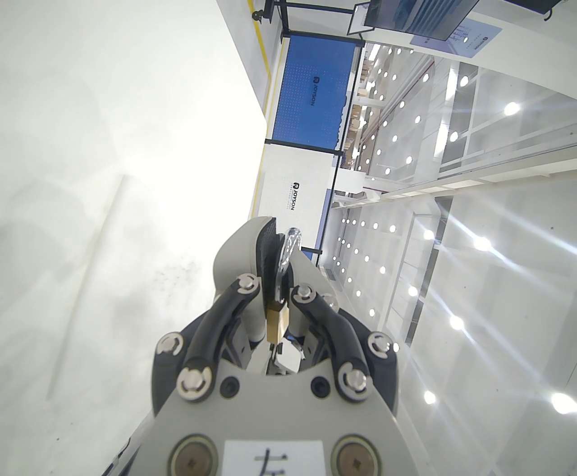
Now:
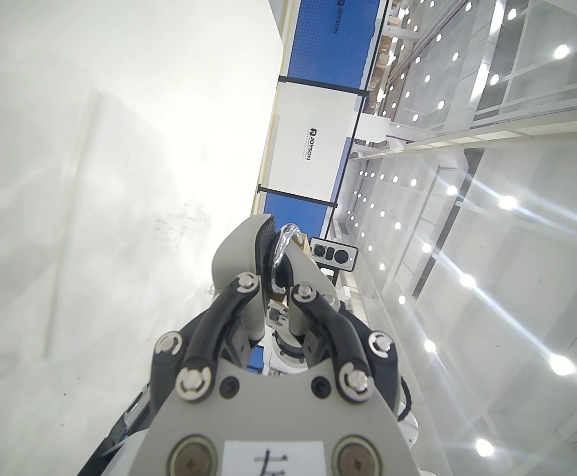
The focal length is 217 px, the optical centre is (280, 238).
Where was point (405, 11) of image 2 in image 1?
[372, 83]
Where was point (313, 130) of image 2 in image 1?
[295, 184]
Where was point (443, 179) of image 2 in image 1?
[420, 224]
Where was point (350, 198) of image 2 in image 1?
[334, 244]
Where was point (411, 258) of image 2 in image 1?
[399, 302]
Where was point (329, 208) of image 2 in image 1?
[314, 255]
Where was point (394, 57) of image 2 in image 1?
[364, 122]
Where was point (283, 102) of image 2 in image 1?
[268, 161]
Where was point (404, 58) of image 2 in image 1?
[373, 122]
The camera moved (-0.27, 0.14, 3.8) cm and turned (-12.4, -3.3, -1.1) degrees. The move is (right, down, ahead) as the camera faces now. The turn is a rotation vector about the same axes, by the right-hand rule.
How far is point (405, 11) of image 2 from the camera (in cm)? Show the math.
Same point in image 1: (372, 83)
Lens distortion: too large to triangulate
Depth ≈ 457.1 cm
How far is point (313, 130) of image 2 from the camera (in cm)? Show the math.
Same point in image 1: (295, 184)
Lens distortion: small
With the camera's turn undone = (295, 184) rotated by (12.4, 3.3, 1.1) degrees = (311, 130)
Disparity in x = 311 - 313 = -2 px, too small to triangulate
Depth ≈ 277.0 cm
